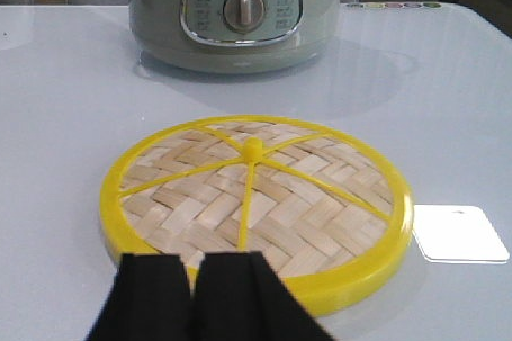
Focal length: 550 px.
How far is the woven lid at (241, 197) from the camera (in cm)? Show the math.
Real size ~ 21.4 cm
Edges: (116, 162), (407, 245)
Size in the image = sqrt((407 - 116)**2 + (245 - 162)**2) = 303 px
Distance from the camera = focal length * real size / size in the image = 550 * 21.4 / 303 = 38.8 cm
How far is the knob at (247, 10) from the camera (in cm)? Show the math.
Real size ~ 4.1 cm
Edges: (223, 10), (265, 10)
Size in the image = 265 - 223 = 42 px
Distance from the camera = focal length * real size / size in the image = 550 * 4.1 / 42 = 53.7 cm
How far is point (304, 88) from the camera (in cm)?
59.1
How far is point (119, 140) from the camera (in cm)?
50.3
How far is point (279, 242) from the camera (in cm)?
33.3
